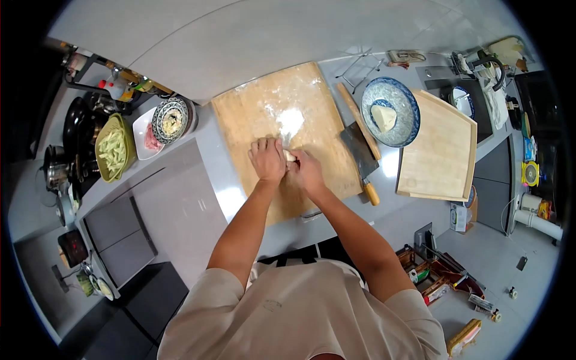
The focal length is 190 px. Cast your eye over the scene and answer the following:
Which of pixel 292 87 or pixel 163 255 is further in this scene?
pixel 163 255

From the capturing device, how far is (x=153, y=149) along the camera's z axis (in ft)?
1.734

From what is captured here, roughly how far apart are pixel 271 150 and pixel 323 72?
0.327 m

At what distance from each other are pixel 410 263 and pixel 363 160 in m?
1.504

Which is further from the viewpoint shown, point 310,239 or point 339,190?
point 310,239

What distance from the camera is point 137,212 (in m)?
1.347

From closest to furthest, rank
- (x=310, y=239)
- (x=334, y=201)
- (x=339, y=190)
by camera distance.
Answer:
(x=334, y=201) < (x=339, y=190) < (x=310, y=239)

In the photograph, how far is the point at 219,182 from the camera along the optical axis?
0.578 meters

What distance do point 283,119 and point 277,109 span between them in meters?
0.037

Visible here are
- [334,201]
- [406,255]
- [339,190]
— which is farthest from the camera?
[406,255]

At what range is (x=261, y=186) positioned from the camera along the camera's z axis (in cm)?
48.0

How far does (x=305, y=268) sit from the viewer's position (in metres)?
0.391

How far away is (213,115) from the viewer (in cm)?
54.4

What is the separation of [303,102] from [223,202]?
1.356 feet

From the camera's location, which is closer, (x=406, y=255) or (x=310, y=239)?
(x=310, y=239)

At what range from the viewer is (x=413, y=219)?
1.482 m

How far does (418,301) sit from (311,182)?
36.8 centimetres

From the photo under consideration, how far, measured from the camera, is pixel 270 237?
60.2 centimetres

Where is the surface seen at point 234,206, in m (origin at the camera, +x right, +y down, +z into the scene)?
(-0.172, 0.081, 0.587)

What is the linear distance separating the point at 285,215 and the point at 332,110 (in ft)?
1.190

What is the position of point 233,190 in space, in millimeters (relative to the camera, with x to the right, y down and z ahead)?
(-173, 28, 583)

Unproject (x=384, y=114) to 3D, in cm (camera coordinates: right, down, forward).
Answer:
(30.8, -21.0, 49.2)

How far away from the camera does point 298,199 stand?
575 mm
